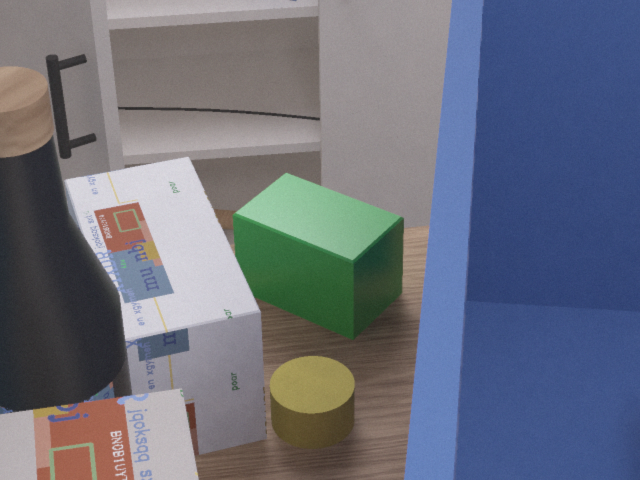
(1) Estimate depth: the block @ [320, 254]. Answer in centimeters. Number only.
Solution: 70.8
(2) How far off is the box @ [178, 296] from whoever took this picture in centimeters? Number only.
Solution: 63.4
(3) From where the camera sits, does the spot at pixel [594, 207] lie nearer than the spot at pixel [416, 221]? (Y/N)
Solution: Y
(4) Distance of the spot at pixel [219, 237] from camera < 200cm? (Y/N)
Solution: Y
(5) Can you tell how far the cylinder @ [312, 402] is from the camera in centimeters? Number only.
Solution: 65.9
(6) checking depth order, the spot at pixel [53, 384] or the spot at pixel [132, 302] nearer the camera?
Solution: spot at pixel [53, 384]
